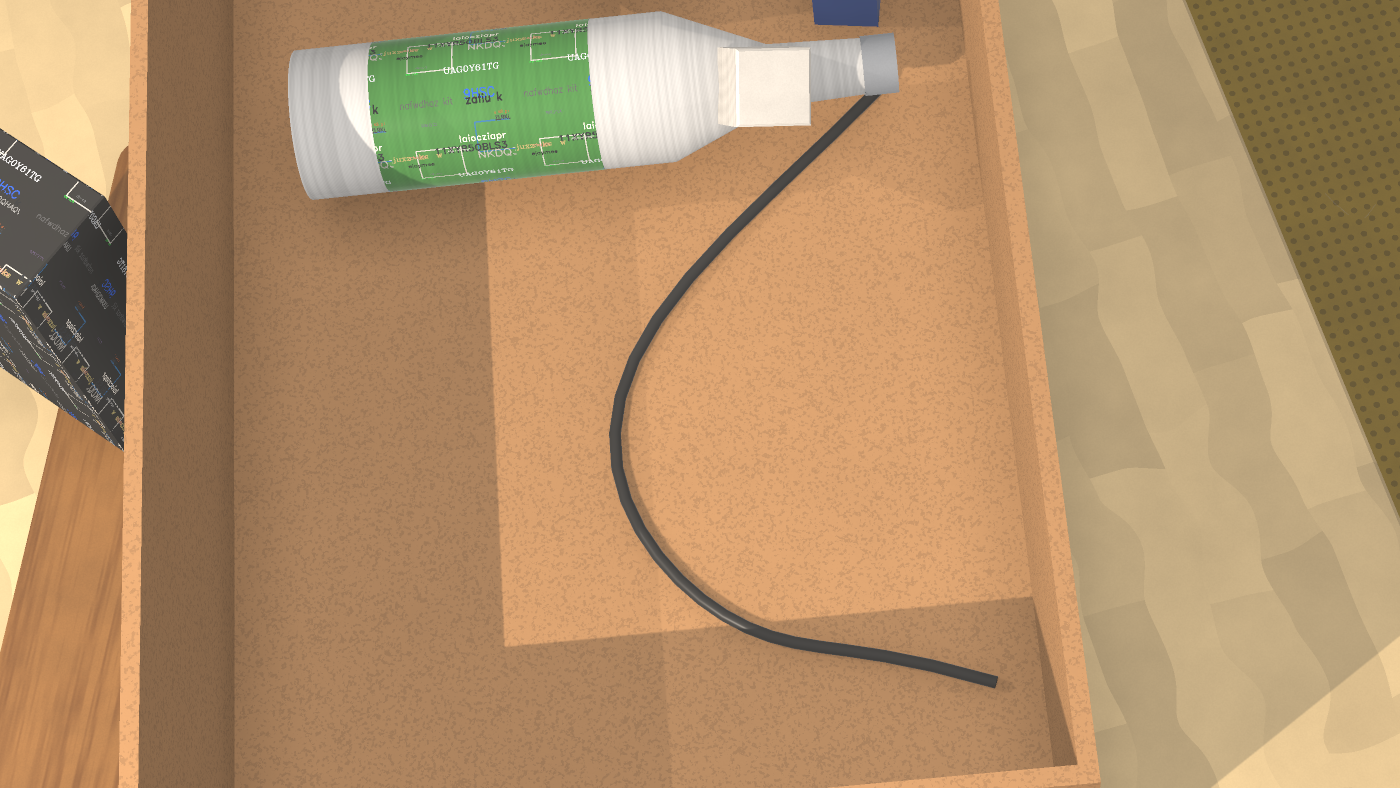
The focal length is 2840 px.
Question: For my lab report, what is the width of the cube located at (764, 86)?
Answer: A gripper closing on the cube located at (764, 86) needs an opening of about 0.04 metres.

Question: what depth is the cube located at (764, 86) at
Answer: The cube located at (764, 86) lies at roughly 1.38 metres from the camera.

